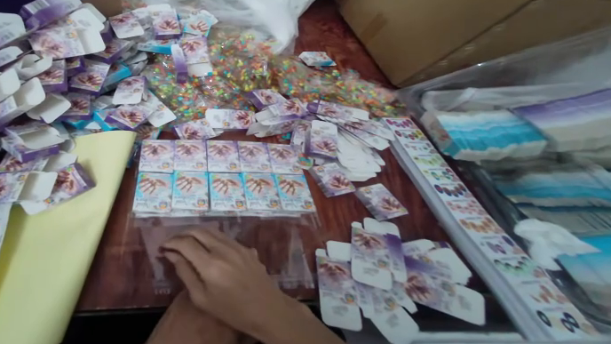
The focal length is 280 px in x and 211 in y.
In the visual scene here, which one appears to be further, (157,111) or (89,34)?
(157,111)

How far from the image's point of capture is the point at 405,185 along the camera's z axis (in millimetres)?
541

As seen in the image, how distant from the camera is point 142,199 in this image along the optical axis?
0.909 ft

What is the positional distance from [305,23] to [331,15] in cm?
12.9

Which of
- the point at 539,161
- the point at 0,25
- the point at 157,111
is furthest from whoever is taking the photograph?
the point at 539,161

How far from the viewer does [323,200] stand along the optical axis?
0.452 m

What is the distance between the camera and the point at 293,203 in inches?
14.32

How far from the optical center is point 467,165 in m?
0.581

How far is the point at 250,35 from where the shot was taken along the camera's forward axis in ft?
1.573

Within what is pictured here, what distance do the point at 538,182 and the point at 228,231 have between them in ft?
1.421

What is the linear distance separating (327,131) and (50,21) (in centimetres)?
43.8

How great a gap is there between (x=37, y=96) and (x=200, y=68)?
254mm

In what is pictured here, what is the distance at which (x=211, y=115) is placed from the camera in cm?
39.9

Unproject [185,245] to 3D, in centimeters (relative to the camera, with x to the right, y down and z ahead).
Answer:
(-11.1, 9.6, 27.0)

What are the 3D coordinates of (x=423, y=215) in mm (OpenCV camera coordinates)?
(151, 75, 521)

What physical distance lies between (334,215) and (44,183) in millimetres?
372

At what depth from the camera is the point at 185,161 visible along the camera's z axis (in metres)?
0.321

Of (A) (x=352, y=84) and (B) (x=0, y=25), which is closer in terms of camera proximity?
(B) (x=0, y=25)

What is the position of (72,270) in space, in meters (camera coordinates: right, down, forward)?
(-0.215, 0.132, 0.236)

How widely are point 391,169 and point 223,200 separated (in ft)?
1.036

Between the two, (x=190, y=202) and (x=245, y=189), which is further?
(x=245, y=189)

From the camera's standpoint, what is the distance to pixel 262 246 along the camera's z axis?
378 millimetres

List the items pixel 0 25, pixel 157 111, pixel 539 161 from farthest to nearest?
pixel 539 161 > pixel 157 111 > pixel 0 25
